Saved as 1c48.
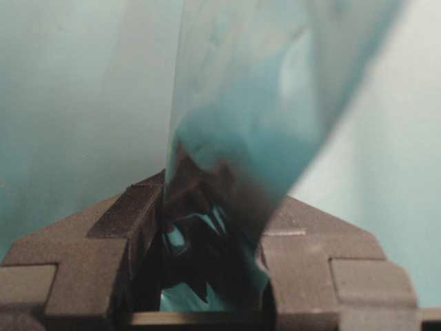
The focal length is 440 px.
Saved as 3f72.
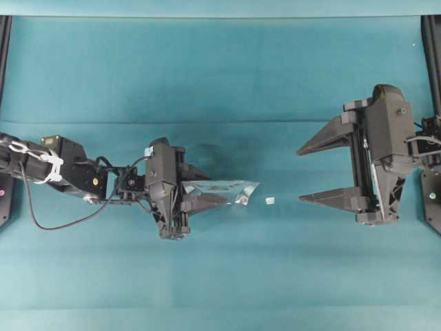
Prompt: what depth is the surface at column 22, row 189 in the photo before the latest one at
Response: The surface at column 22, row 189 in the photo before the latest one sits about 172 mm away.

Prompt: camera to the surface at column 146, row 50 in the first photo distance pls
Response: 214 mm or so.

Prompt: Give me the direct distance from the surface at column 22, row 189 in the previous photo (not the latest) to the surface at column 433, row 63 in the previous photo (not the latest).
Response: About 217 mm, straight-line.

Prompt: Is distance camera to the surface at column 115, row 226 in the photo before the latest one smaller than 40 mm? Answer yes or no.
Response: no

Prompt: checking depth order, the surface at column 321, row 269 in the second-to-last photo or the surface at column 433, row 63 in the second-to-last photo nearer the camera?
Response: It's the surface at column 321, row 269 in the second-to-last photo.

